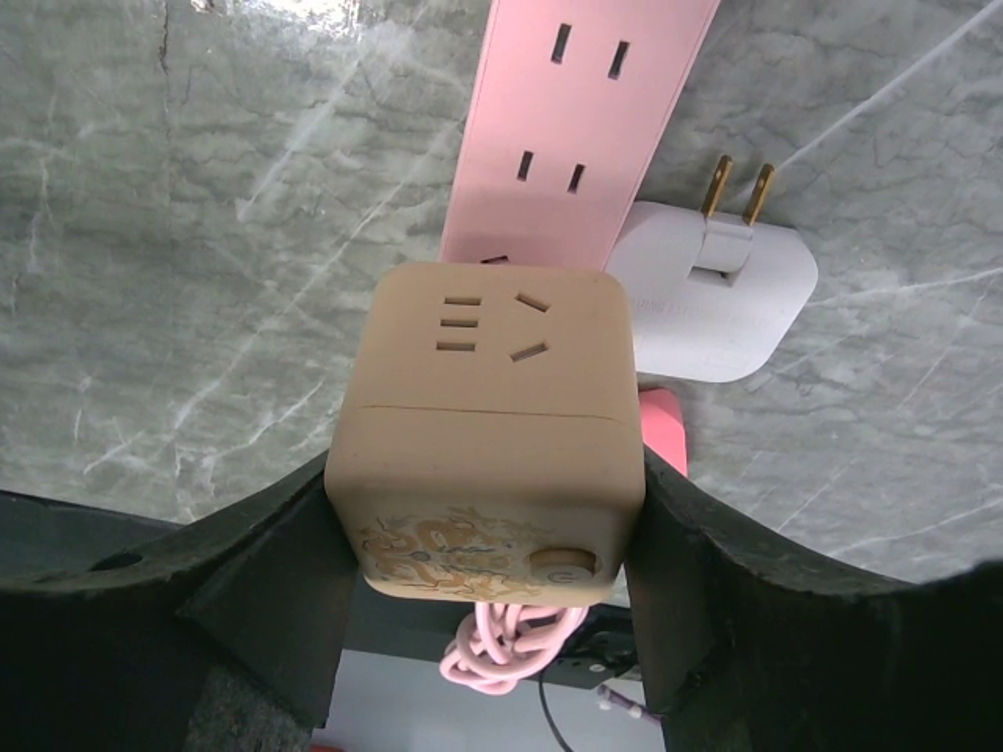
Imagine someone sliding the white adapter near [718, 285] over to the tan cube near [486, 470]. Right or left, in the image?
left

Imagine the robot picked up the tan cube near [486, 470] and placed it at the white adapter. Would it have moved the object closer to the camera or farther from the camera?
farther

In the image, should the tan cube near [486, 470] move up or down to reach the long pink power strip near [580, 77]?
up

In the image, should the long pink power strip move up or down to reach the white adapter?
down

